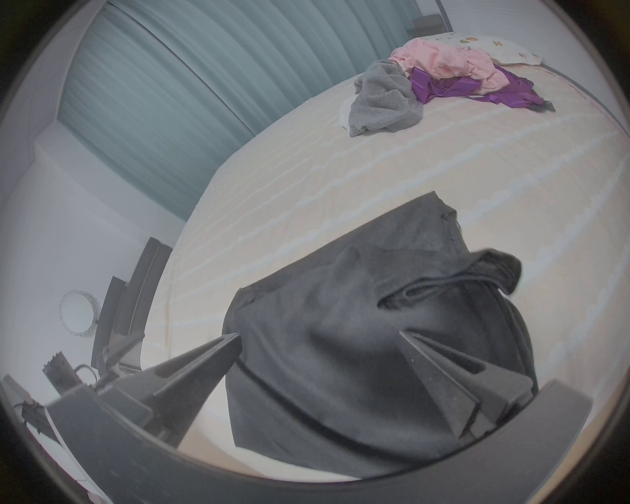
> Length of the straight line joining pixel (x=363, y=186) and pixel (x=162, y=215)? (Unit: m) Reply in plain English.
About 2.62 m, straight-line.
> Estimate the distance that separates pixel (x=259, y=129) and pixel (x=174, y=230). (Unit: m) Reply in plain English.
Estimated: 1.73 m.
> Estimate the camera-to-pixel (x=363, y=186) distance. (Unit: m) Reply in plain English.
It's about 0.22 m away.
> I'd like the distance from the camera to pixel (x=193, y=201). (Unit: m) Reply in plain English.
That's 1.78 m.
